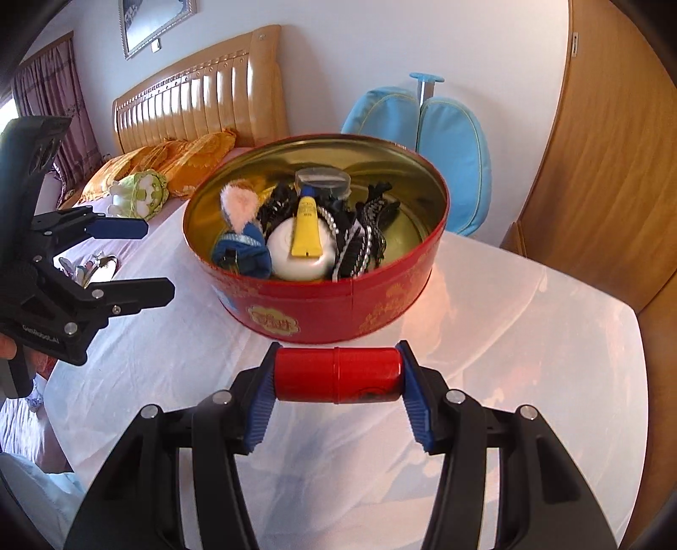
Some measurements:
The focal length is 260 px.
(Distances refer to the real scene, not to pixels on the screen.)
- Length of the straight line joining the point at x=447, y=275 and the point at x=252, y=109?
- 106.9 centimeters.
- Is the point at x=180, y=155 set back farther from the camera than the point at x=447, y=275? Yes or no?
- Yes.
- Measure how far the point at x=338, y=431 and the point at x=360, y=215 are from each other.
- 21.5 centimeters.
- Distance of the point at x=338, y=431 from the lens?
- 17.2 centimeters.
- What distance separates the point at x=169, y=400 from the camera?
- 18.1 centimeters.
